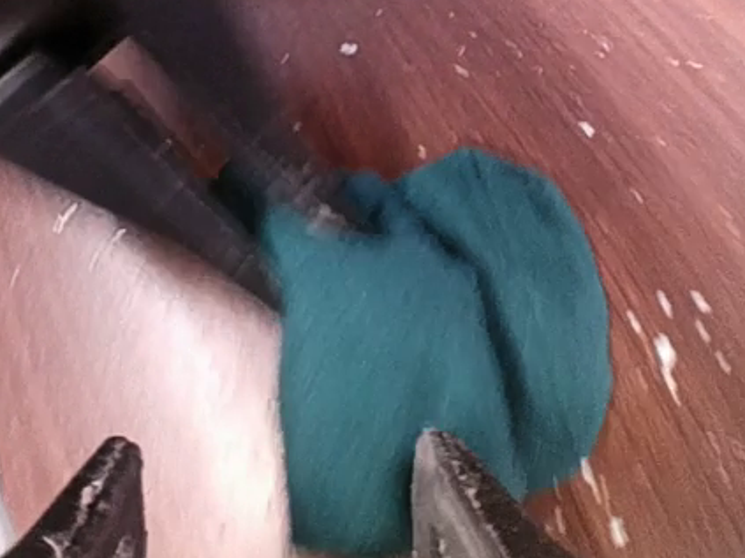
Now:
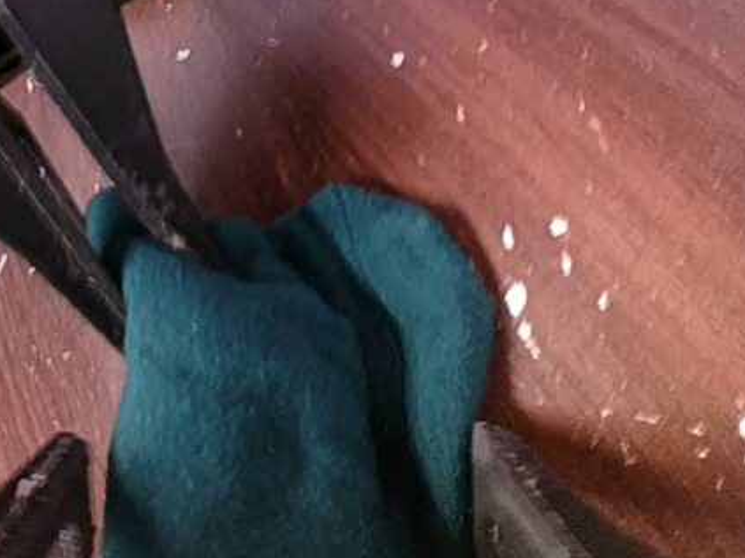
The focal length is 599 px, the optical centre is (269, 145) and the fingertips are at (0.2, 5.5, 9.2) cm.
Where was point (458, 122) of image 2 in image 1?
[635, 200]
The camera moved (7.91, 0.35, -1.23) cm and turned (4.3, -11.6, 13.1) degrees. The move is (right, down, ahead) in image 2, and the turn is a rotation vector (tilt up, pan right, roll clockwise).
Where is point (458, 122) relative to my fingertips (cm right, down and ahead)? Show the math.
Same point in image 1: (635, 200)
Lens distortion: too large to triangulate
Estimated depth ≈ 12.1 cm
Right of the camera ≈ 4.0 cm
Down from the camera ≈ -0.5 cm
Offset = (right, down, depth) - fingertips = (4.0, -0.5, 12.1) - (0.2, 5.5, 9.2) = (3.8, -6.0, 2.9) cm
Between the fingers? no
